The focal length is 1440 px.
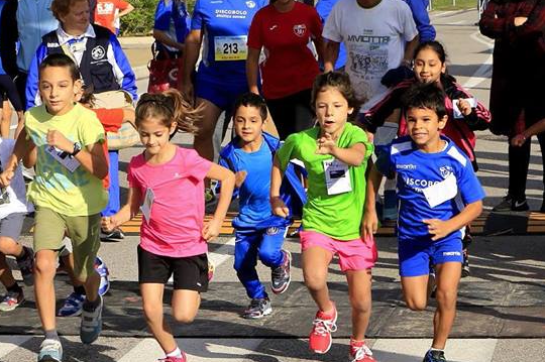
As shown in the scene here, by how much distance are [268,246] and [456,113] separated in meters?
1.62

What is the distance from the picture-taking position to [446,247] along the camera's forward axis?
7049 mm

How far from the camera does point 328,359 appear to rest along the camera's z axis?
7448mm

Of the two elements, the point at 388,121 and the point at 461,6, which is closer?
the point at 388,121

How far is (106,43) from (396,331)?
10.1ft

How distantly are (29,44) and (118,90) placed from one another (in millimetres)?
1740

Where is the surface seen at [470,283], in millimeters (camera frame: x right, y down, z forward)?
(1238, 642, 9075)

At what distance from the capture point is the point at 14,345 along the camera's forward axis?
789 centimetres

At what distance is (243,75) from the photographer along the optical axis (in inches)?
446

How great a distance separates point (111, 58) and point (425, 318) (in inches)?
115

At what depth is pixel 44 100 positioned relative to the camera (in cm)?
759

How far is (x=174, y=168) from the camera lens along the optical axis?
23.7 feet

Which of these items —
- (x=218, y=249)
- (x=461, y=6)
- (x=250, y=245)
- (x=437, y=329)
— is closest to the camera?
(x=437, y=329)

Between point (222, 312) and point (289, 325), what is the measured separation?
554mm

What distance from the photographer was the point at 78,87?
775 cm

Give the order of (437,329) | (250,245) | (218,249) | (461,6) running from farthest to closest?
(461,6), (218,249), (250,245), (437,329)

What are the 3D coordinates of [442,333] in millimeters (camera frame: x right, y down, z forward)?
(811, 727, 6934)

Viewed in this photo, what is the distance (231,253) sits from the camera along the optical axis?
10.4 m

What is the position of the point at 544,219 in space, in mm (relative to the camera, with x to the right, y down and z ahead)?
(2052, 288, 10972)

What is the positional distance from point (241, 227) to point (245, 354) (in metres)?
0.94

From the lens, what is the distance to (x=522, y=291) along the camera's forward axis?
8804mm
